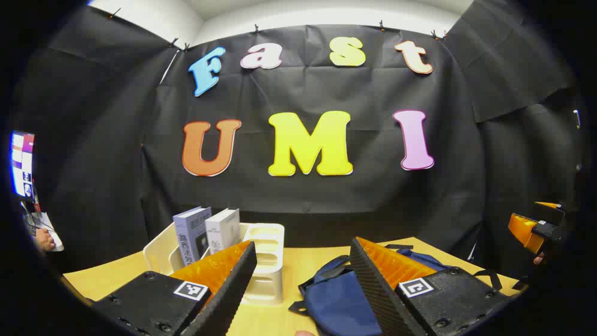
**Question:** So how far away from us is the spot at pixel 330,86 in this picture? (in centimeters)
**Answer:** The camera is 78.5 centimeters from the spot at pixel 330,86.

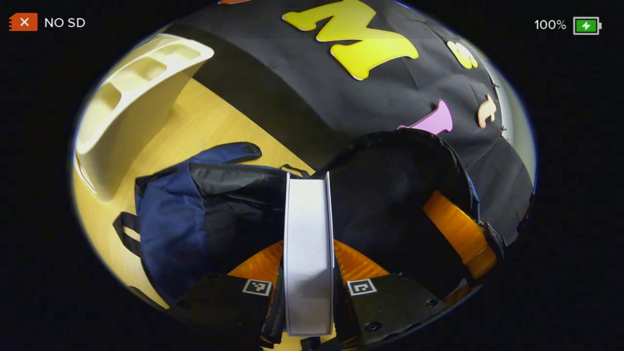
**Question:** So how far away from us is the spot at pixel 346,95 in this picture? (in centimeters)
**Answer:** The camera is 33.6 centimeters from the spot at pixel 346,95.

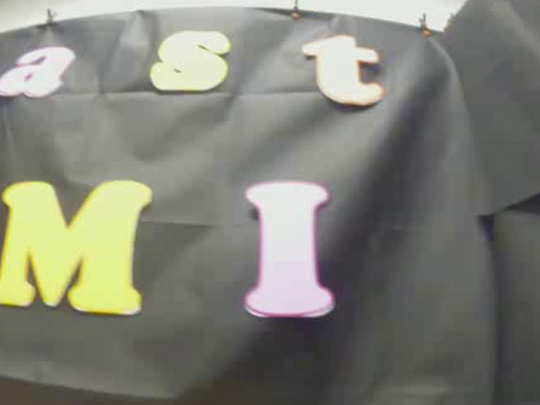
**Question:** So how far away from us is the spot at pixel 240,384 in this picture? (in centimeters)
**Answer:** The camera is 64.8 centimeters from the spot at pixel 240,384.

